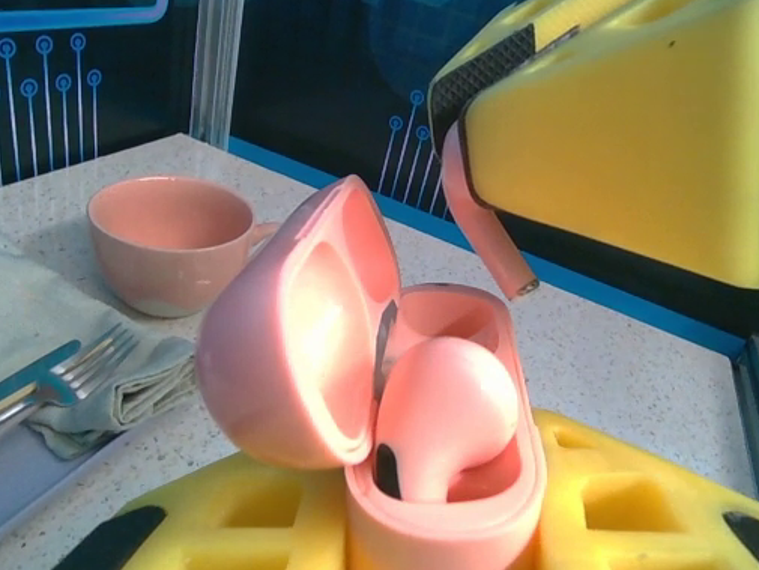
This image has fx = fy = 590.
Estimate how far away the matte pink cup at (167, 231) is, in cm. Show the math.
Actual span: about 11.6 cm
Edges: (114, 293), (211, 182)
Span in the image = sqrt((211 - 114)^2 + (293 - 182)^2) = 147 px
Distance = focal length * actual span / span in the image = 590 * 11.6 / 147 = 46.6 cm
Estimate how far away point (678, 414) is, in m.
0.502
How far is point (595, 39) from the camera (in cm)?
7.4
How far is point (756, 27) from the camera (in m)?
0.060
